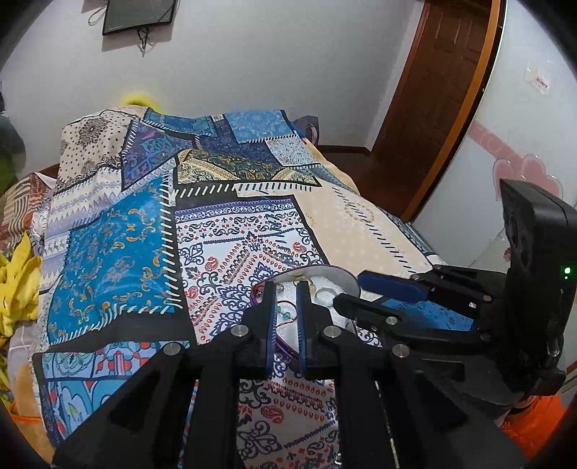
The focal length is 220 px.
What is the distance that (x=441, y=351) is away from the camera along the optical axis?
0.084 metres

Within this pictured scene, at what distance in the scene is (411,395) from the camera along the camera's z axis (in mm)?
45

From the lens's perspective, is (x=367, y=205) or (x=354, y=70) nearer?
(x=367, y=205)

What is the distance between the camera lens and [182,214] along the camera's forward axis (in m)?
0.253

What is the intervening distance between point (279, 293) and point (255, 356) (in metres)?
0.127

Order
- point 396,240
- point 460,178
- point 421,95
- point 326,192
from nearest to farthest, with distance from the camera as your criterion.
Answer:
point 396,240 → point 326,192 → point 460,178 → point 421,95

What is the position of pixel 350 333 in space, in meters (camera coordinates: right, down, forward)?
(0.024, 0.039, 0.077)

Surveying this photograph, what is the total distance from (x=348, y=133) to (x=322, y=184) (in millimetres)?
1828

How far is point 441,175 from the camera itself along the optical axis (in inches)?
38.40

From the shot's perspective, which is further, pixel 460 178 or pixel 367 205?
pixel 460 178

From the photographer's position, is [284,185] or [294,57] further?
[294,57]

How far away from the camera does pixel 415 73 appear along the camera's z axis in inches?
52.43

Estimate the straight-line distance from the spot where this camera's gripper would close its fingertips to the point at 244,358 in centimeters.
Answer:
6.4

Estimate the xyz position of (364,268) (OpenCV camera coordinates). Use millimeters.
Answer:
(95, 45, 265)

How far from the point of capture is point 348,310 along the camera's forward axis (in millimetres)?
143

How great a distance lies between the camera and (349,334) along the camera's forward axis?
0.076 metres

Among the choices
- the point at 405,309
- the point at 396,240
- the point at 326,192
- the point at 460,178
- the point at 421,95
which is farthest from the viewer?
the point at 421,95

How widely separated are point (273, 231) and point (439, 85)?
1919 mm

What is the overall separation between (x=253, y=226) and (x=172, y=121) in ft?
2.094

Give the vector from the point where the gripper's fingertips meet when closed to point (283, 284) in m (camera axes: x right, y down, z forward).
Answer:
(-0.005, 0.014, 0.073)

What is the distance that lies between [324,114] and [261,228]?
67.04 inches

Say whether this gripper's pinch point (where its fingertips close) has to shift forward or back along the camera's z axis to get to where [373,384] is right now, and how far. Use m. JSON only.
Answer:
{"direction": "back", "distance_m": 0.079}

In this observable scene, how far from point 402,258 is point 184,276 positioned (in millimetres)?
280

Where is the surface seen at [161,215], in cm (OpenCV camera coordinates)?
(-15.8, -2.1, 24.2)

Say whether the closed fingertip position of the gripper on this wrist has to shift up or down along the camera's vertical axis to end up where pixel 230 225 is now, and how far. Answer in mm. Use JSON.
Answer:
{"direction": "up", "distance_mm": 43}

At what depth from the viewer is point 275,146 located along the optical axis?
637 mm

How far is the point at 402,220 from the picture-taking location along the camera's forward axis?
126.3 centimetres
